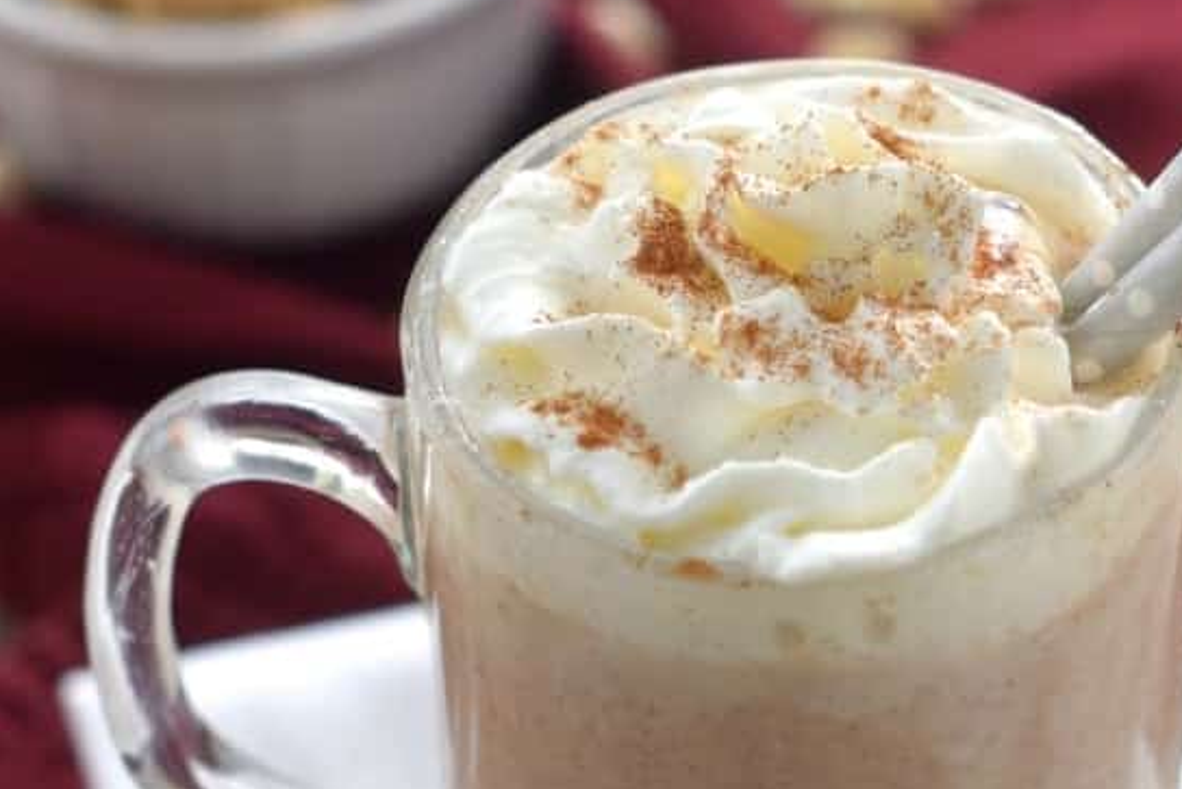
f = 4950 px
Tell me which of point column 124, row 214 and the whipped cream swirl at column 783, row 327 sits nearer to the lens.

The whipped cream swirl at column 783, row 327

Measure how far point column 1030, row 629 and point column 509, row 320 are from each other. Measure in inches.

2 inches

What's the camera's distance to point column 985, row 587? Measure in inches.

18 inches

How far away does point column 1030, row 629 sit from the point where this was shot? Measure in inches.

19 inches

Work out how far point column 985, row 587 is from point column 124, row 214. Measure in inches.

12 inches

